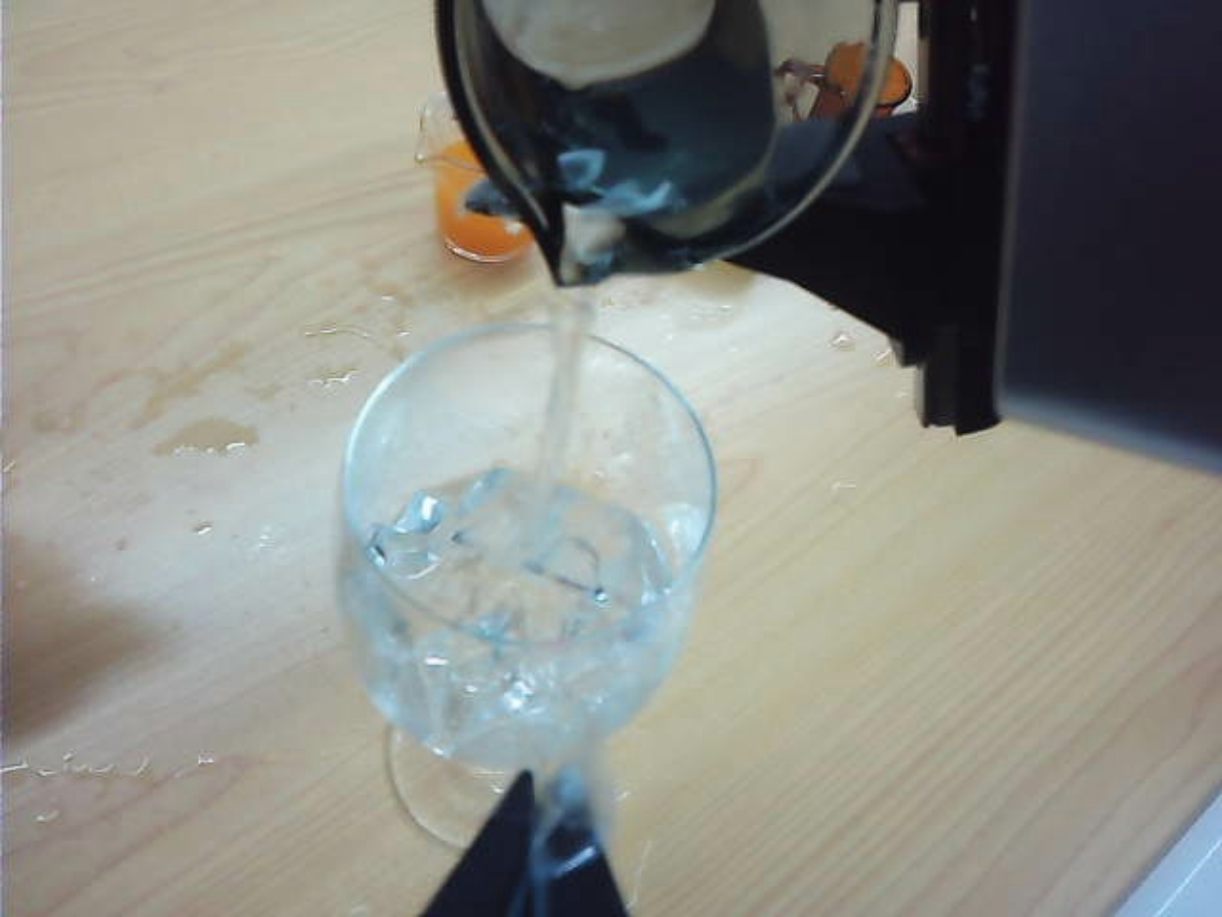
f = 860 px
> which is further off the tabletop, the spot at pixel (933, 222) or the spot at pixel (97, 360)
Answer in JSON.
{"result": "spot at pixel (933, 222)"}
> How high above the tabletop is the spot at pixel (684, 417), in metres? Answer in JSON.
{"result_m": 0.000}
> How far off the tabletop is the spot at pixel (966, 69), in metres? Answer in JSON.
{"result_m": 0.254}
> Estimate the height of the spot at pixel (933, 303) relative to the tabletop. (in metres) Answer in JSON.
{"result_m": 0.220}
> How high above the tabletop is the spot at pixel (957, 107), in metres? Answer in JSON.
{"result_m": 0.249}
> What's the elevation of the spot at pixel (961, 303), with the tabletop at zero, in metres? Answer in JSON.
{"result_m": 0.221}
